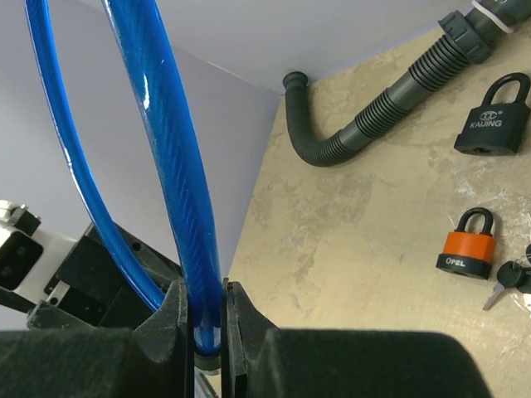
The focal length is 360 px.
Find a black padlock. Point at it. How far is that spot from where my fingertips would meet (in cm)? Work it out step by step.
Where the fingertips would meet: pixel (208, 292), depth ≈ 14.6 cm
Black padlock: pixel (493, 125), depth ≈ 36.3 cm
Ahead = object depth - fingertip depth = 36.3 - 14.6 = 21.7 cm
Right of the fingertips ≈ 28.7 cm
Down from the fingertips ≈ -11.5 cm
Distance = √(ahead² + right² + down²) = √(21.7² + 28.7² + (-11.5)²) = 37.8 cm
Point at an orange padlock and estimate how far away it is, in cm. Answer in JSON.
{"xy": [468, 245], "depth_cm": 35.6}
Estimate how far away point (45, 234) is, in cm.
29.1
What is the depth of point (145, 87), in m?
0.088
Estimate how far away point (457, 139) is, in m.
0.396
